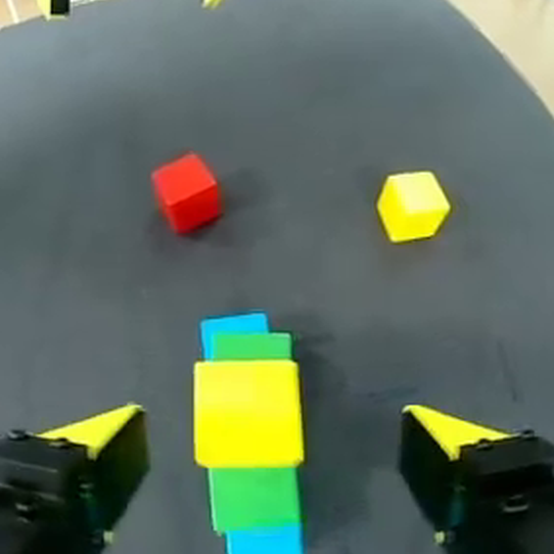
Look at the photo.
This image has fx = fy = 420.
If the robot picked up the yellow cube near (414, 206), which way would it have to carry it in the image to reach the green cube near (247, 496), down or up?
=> down
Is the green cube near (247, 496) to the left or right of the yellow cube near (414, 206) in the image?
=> left
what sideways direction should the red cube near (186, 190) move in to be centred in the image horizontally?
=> right
